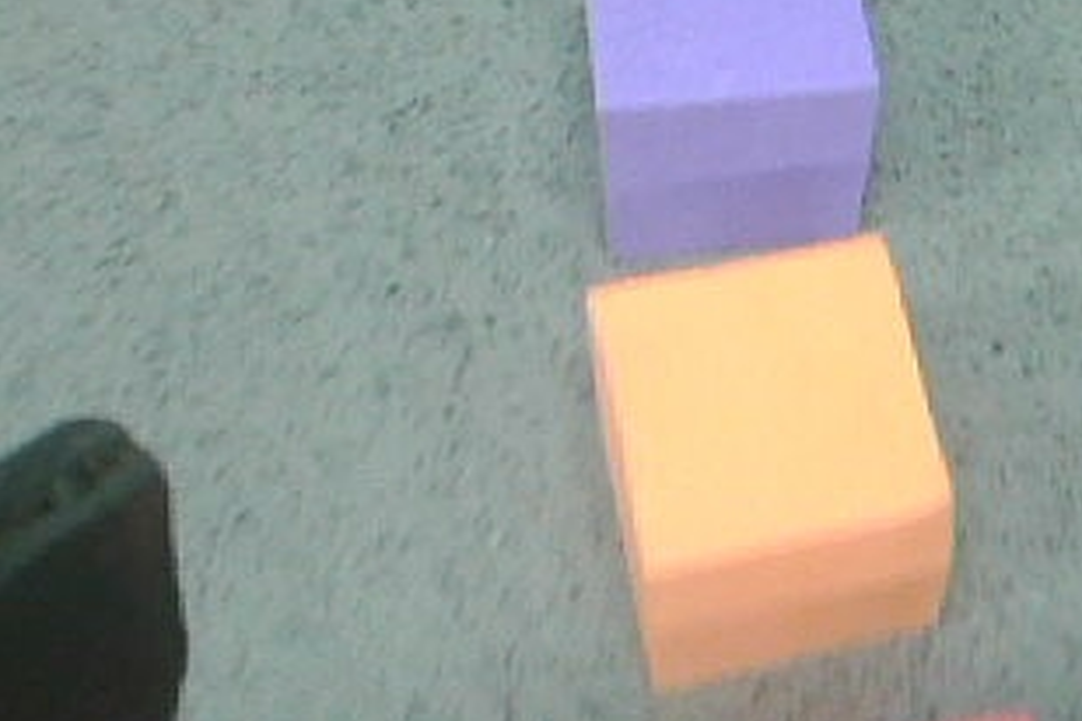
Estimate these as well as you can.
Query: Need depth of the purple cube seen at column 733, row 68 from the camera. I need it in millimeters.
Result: 365 mm or so.
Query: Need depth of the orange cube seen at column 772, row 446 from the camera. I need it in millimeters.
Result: 309 mm or so.
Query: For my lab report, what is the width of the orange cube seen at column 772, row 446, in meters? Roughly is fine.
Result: My estimate is 0.06 m.
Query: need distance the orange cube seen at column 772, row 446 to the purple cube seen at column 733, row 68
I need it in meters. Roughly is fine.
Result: Best guess: 0.09 m.
